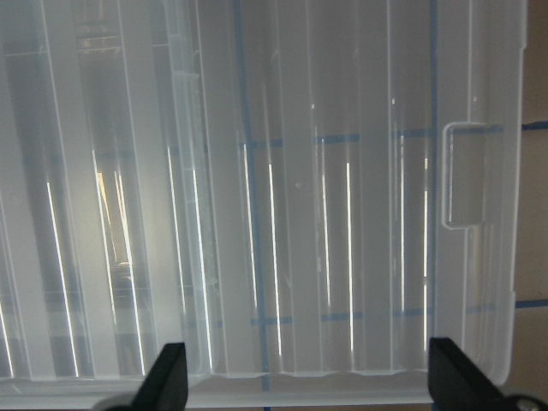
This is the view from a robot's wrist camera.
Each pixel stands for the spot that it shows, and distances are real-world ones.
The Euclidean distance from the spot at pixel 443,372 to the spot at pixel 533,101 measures 48.4 centimetres.
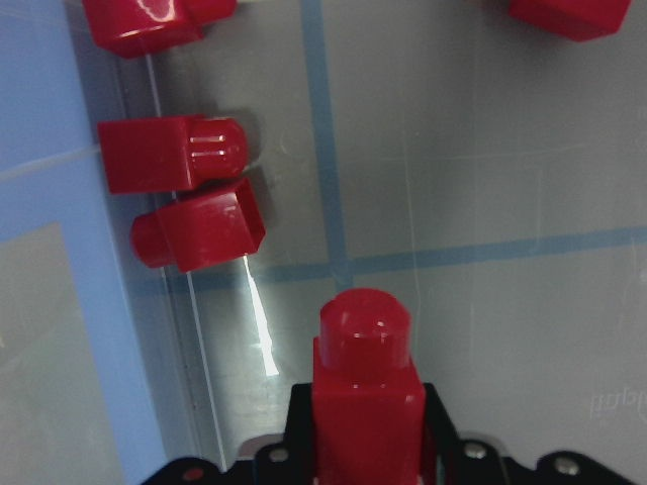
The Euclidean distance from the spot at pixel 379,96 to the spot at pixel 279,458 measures 17.2 centimetres.
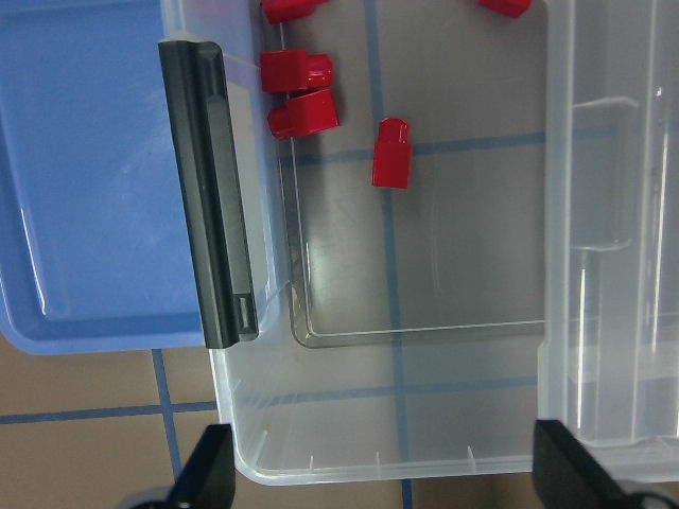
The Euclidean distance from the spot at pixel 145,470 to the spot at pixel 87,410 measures 8.8 centimetres.
